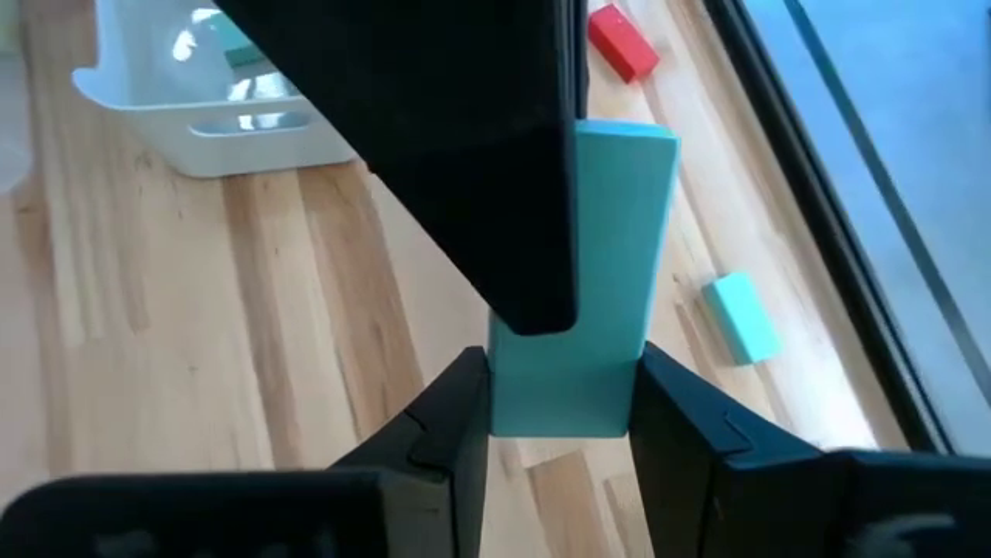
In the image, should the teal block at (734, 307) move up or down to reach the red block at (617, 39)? up
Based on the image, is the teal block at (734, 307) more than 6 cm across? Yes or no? no
